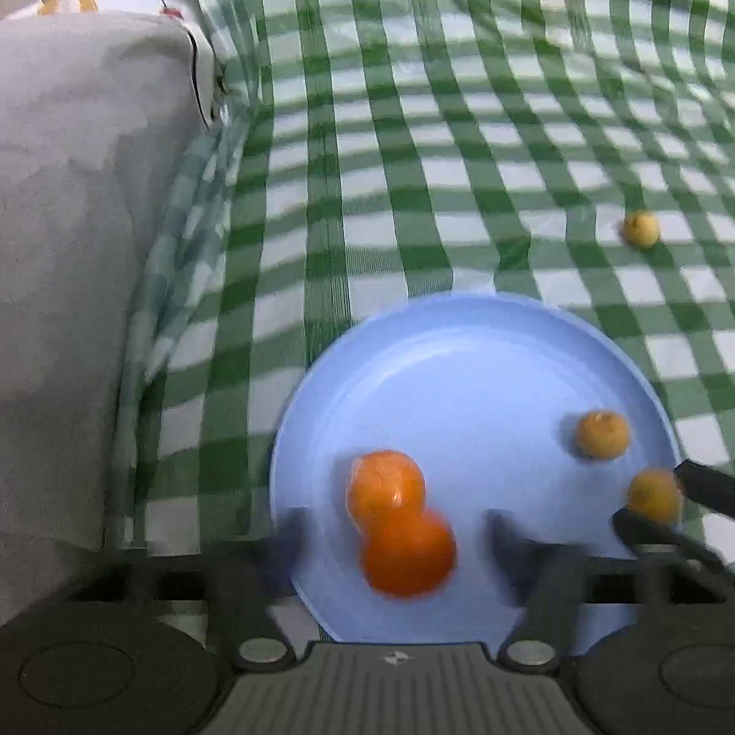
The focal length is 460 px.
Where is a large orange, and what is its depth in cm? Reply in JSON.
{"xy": [410, 553], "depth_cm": 15.9}
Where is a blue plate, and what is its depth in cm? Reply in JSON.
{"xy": [468, 384], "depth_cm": 23.2}
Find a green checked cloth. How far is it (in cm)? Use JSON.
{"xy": [396, 149], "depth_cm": 31.7}
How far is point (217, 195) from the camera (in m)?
0.297
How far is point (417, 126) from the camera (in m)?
0.332
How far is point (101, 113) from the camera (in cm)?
19.0
